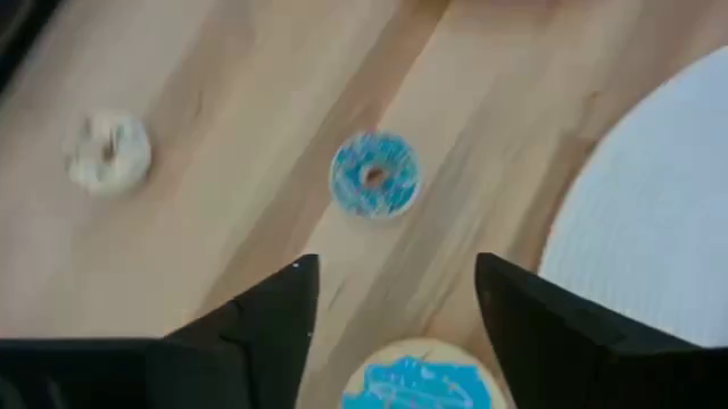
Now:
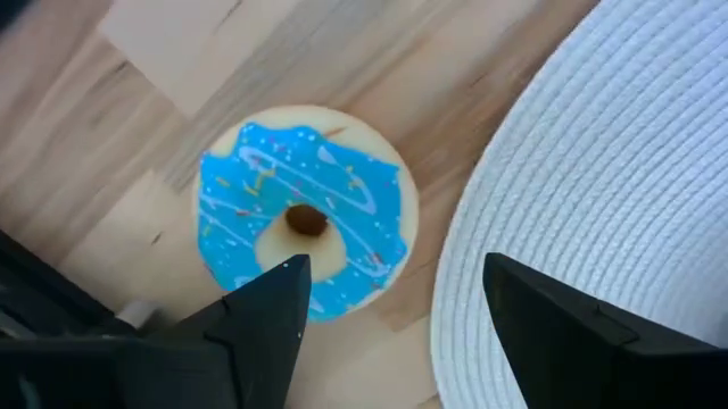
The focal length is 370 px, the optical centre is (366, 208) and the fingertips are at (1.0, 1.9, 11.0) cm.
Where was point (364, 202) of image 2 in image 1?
[463, 400]
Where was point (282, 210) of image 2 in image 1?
out of view
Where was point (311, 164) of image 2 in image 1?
[419, 382]
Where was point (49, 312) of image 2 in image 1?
out of view
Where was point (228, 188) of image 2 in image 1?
out of view
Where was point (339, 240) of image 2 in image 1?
out of view
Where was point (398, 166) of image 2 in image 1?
[475, 366]
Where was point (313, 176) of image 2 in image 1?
[423, 391]
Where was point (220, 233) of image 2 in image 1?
out of view
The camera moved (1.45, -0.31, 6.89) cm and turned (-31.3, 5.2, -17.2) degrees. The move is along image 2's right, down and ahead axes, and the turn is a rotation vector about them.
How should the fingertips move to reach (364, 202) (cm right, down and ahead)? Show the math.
Match in image 1: (463, 400)
Lens distortion: small
Without the rotation = (463, 400) rotated by (31.3, -5.2, 17.2) degrees = (394, 197)
Parallax in x = 394 - 364 = 30 px
Pixels from centre = 394 - 366 = 28 px
Depth = (focal length * move right - pixels from centre * move ahead) / parallax = (370 * 1.45 - 28 * 6.89) / 30 = (536.5 - 192.92) / 30 = 343.58 / 30 = 11.5 cm
Right of the camera = (x - centre x) * depth / focal length = (364 - 366) * 11.5 / 370 = -0.1 cm
Down from the camera = (y - centre y) * depth / focal length = (202 - 208) * 11.5 / 370 = -0.2 cm
Offset = (right, down, depth) - fingertips = (-0.1, -0.2, 11.5) - (1.0, 1.9, 11.0) = (-1.1, -2.1, 0.5) cm
Would the fingertips close on that exact spot? no
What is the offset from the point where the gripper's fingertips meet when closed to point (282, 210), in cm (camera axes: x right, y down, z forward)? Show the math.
Match in image 1: out of view, so can't triangulate
Estimated depth: about 12.1 cm
Right of the camera = (x - centre x) * depth / focal length = (282 - 366) * 12.1 / 370 = -2.7 cm
Down from the camera = (y - centre y) * depth / focal length = (210 - 208) * 12.1 / 370 = 0.1 cm
Offset = (right, down, depth) - fingertips = (-2.7, 0.1, 12.1) - (1.0, 1.9, 11.0) = (-3.7, -1.8, 1.1) cm
Would the fingertips close on that exact spot? no
